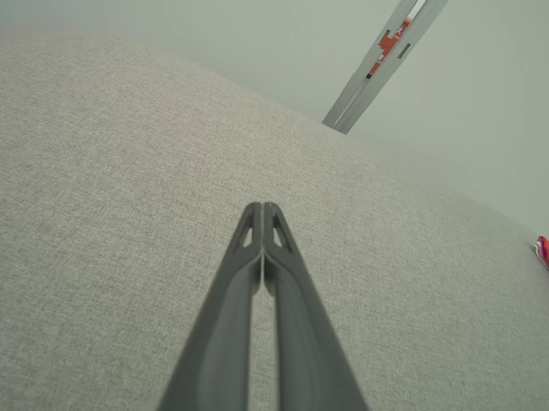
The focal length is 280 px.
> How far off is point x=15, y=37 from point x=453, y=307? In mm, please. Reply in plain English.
Just about 540 millimetres.
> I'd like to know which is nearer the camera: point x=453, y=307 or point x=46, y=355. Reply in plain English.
Point x=46, y=355 is nearer the lens.
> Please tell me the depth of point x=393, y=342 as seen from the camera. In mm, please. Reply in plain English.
222 millimetres from the camera.
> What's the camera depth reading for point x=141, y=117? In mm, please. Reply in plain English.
Somewhere near 254 millimetres.
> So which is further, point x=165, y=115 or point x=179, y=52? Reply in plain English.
Point x=179, y=52 is more distant.
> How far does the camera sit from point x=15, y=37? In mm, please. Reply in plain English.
I'd say 270 millimetres.
